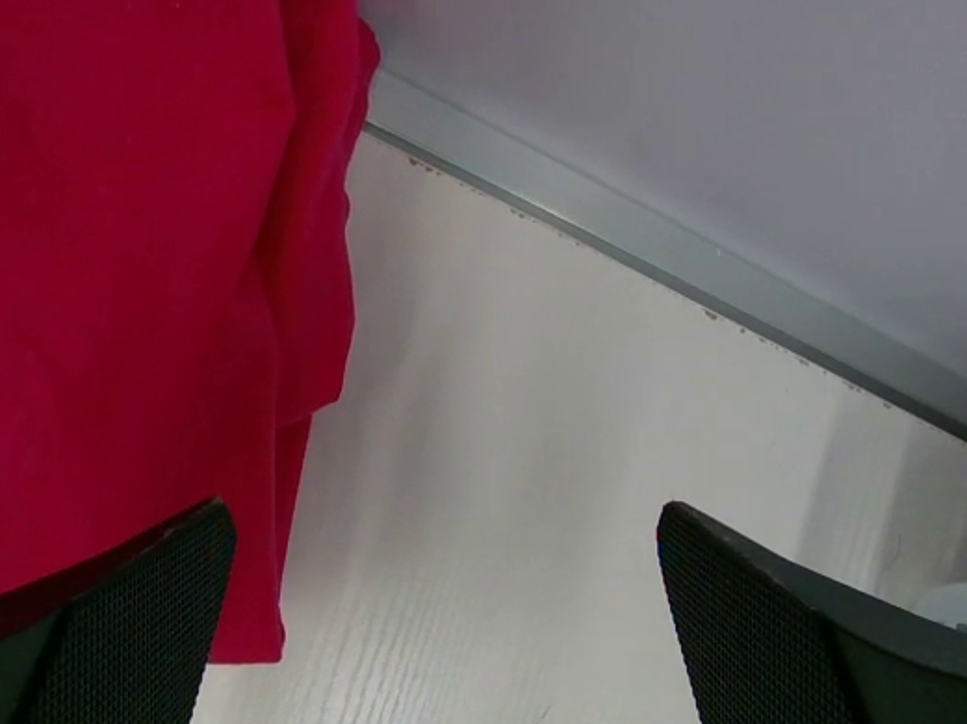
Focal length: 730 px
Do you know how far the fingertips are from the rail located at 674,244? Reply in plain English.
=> About 19.9 cm.
